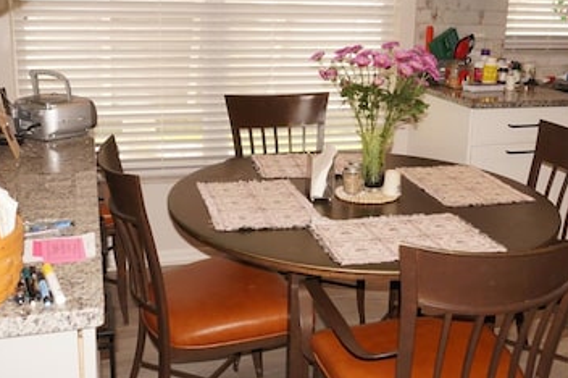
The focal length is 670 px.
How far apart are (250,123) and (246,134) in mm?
712

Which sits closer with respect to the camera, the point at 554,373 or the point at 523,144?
the point at 554,373

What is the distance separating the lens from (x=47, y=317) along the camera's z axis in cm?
117

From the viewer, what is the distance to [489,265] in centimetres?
135

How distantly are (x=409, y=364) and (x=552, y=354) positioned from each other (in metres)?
0.37

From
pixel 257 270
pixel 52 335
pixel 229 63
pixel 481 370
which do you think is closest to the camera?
pixel 52 335

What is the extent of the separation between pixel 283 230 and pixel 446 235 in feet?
1.47

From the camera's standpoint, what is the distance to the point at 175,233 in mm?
3520

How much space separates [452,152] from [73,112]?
1.80 m

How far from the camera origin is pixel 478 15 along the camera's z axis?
3.71m

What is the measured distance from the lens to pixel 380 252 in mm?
1720

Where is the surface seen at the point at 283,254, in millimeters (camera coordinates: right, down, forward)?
(-1, 164, 1716)

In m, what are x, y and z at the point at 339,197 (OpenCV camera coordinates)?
(0.18, 0.03, 2.14)

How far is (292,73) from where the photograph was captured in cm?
353

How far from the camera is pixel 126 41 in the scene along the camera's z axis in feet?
10.6

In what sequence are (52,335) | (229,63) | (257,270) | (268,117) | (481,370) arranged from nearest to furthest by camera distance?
(52,335) < (481,370) < (257,270) < (268,117) < (229,63)

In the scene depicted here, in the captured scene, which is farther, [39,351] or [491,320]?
[491,320]

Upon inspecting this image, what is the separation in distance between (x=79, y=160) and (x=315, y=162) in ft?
2.66

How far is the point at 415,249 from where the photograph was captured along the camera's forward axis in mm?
1323

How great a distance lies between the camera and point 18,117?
101 inches

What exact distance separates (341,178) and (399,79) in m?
0.47

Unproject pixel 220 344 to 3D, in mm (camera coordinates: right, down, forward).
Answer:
(-182, 446, 1969)

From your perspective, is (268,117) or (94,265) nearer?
(94,265)
